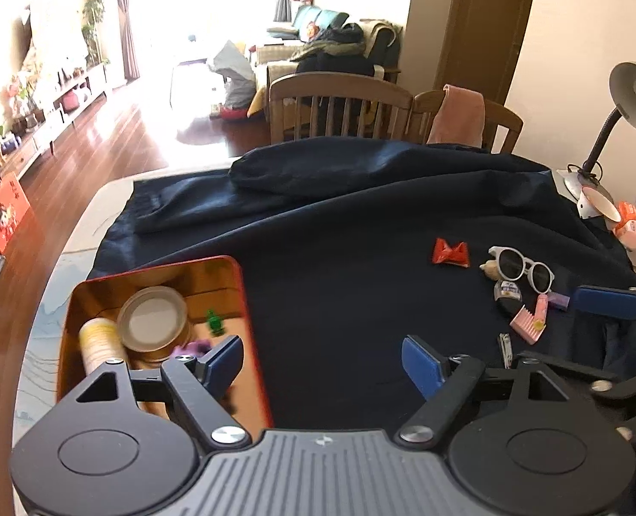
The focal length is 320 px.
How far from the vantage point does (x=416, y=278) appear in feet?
1.226

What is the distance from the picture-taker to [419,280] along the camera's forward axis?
37.1 cm

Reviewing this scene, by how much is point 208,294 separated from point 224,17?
14.912 feet

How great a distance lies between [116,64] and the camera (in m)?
3.025

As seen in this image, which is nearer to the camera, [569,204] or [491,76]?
[569,204]

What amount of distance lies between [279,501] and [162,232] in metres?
0.420

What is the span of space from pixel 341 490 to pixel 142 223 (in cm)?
42.8

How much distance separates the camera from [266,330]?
317 millimetres

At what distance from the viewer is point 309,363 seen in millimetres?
297

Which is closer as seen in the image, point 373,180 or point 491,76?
point 373,180

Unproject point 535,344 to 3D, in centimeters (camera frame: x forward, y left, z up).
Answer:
(31.2, -26.1, -10.3)

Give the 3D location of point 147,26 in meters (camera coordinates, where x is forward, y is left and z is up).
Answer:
(2.938, 2.248, 3.046)

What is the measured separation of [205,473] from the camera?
45mm

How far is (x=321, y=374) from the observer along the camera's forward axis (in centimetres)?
28.9

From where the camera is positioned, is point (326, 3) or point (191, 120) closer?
point (191, 120)

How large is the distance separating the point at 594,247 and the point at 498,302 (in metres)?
0.256

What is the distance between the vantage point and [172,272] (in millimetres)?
296

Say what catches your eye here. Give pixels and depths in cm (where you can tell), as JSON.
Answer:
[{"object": "small carton", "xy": [635, 231]}, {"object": "dark blue cloth", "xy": [348, 217], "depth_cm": 38.9}, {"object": "desk lamp", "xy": [627, 106]}, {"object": "pink comb", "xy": [528, 323], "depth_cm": 32.7}, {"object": "purple toy", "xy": [196, 347], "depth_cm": 24.5}, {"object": "white-and-yellow bottle", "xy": [99, 342], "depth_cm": 23.3}]
